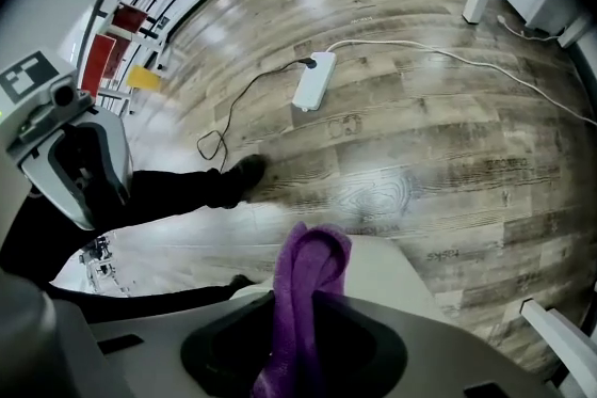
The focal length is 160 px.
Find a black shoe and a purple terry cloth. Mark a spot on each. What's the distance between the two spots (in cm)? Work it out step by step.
Black shoe: at (247, 171), depth ~ 55.3 cm
Purple terry cloth: at (315, 256), depth ~ 10.6 cm
Offset across the image ~ 25.5 cm
Depth offset = 55.3 - 10.6 = 44.7 cm
Straight-line distance = sqrt(offset across the image**2 + depth offset**2) = sqrt(25.5**2 + 44.7**2) = 51.5 cm
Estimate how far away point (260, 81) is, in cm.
55.9
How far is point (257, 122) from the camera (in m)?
0.582
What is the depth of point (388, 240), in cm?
42.5
